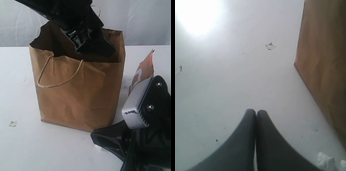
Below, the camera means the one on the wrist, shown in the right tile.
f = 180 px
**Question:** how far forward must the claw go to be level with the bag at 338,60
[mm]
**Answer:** 110 millimeters

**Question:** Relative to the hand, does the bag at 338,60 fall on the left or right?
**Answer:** right

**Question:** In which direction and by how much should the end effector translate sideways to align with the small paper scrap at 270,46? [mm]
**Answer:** right: 38 millimeters

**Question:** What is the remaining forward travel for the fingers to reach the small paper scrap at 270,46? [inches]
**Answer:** 13.5 inches

